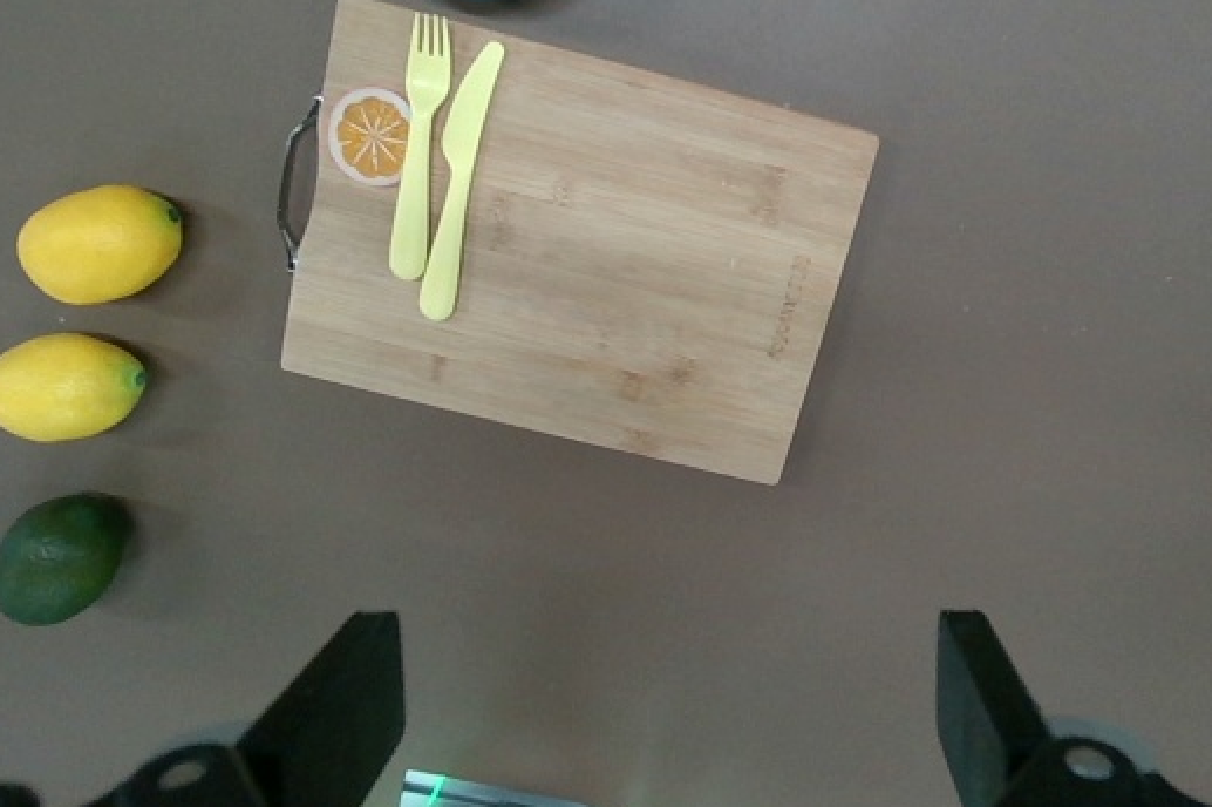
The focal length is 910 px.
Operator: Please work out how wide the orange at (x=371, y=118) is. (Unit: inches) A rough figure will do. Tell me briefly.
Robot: 2 in or so.
